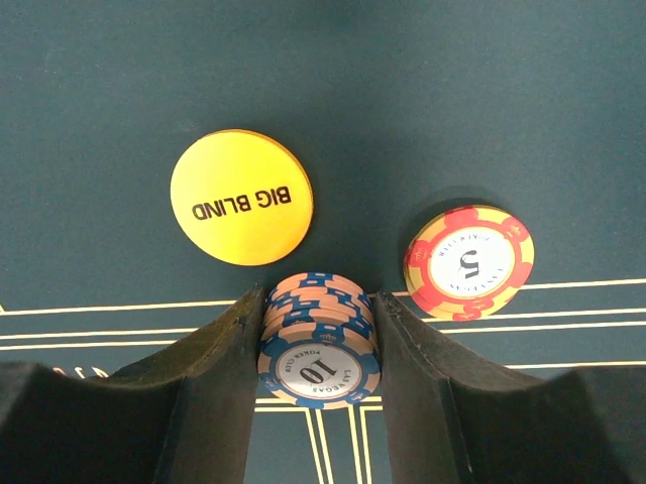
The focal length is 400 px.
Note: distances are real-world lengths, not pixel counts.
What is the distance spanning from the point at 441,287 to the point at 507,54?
73mm

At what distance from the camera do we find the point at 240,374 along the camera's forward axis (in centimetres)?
10.4

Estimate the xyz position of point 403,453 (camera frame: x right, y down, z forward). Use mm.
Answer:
(20, 52, 98)

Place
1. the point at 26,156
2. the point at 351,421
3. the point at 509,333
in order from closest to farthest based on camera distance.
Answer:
the point at 26,156
the point at 509,333
the point at 351,421

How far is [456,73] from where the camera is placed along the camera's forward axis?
0.11 meters

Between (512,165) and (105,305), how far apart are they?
0.531 ft

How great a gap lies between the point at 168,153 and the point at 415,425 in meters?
0.11

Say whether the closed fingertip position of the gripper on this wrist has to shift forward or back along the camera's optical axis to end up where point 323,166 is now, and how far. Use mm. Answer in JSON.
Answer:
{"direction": "back", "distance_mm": 22}

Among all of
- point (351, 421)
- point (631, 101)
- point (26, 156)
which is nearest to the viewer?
point (631, 101)

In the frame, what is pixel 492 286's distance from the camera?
13.3 cm

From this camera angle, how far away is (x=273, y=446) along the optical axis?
199 mm

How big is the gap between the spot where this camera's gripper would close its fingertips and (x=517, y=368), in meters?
0.09

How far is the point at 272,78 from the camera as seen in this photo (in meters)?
0.12

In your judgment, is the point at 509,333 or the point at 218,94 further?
the point at 509,333

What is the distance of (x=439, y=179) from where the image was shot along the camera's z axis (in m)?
0.13

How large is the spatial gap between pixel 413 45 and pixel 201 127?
68 millimetres

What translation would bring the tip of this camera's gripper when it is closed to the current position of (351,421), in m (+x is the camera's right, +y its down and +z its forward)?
(0.015, 0.063, 0.037)

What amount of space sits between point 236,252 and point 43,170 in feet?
0.24

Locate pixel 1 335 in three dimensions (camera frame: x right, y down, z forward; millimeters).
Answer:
(-144, 40, 175)

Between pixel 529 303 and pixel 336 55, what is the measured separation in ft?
0.36

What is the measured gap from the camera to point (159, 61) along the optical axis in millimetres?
116

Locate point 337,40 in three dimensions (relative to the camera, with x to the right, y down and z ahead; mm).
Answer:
(4, -57, 110)

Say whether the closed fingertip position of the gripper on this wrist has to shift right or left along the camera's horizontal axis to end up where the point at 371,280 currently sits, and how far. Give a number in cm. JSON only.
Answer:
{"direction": "right", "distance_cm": 1.9}

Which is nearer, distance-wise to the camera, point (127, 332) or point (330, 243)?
point (330, 243)

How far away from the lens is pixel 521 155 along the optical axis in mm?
121

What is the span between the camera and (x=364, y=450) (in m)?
0.20
